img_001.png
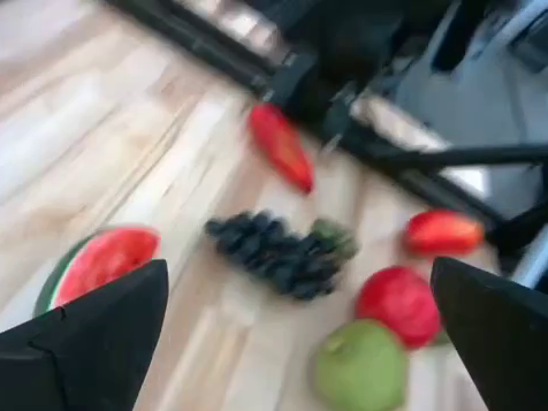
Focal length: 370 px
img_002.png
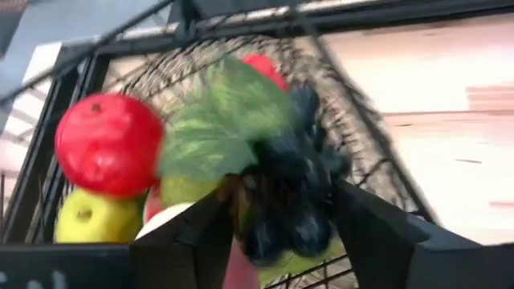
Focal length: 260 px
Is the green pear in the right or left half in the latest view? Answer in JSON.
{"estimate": "left"}

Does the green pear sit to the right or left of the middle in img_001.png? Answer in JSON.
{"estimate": "right"}

